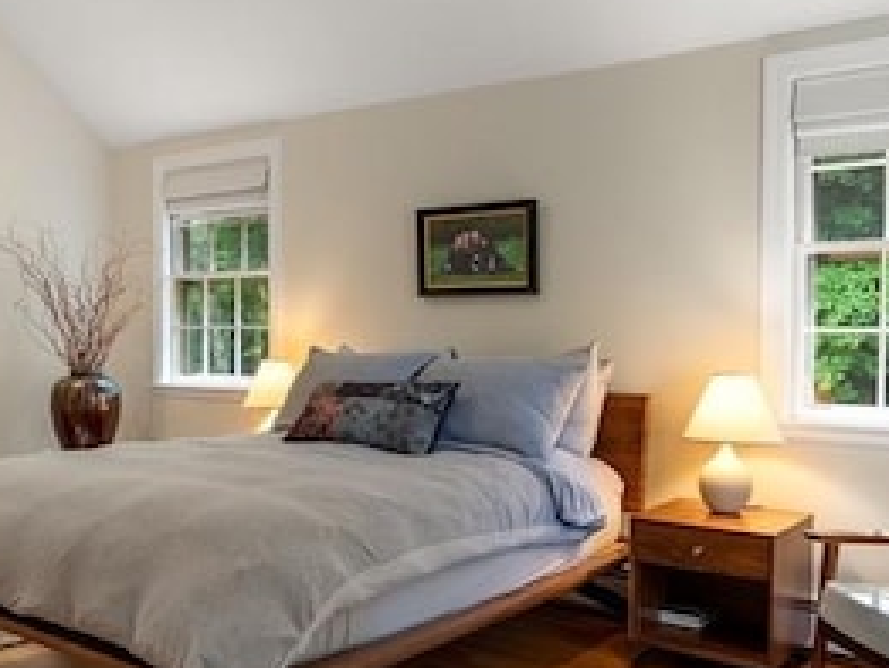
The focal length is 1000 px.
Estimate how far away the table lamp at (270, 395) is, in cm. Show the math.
Opposite edges: (282, 358), (251, 431)
Actual span ~ 41.6 cm
Apparent span = sqrt((282 - 251)**2 + (431 - 358)**2) = 79 px
Distance = focal length * actual span / apparent span = 1000 * 41.6 / 79 = 526.6 cm
